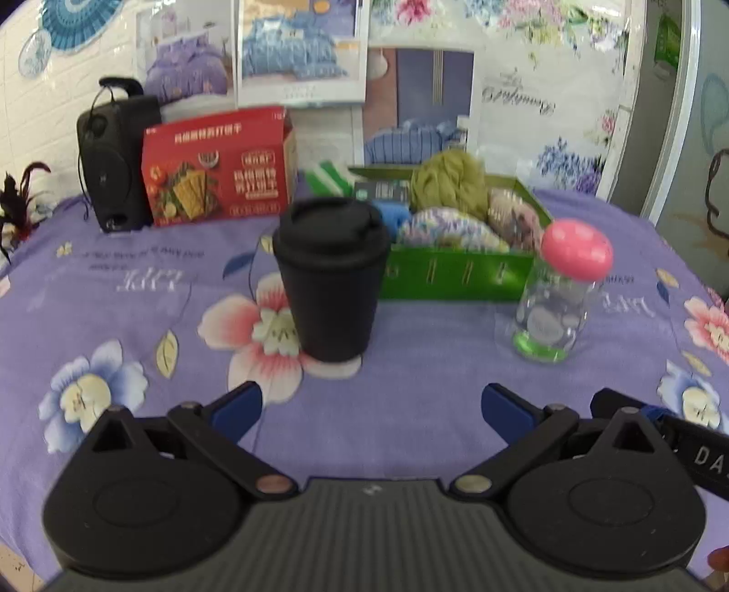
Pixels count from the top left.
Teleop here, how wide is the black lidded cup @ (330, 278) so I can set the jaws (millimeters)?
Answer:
76
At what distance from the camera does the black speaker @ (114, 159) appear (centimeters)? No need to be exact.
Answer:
37
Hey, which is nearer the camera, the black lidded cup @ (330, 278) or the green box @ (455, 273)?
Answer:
black lidded cup
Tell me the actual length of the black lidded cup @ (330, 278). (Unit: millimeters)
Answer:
132
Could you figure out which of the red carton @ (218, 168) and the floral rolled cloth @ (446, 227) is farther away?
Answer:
red carton
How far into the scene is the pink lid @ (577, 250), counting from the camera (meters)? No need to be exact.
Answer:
0.22
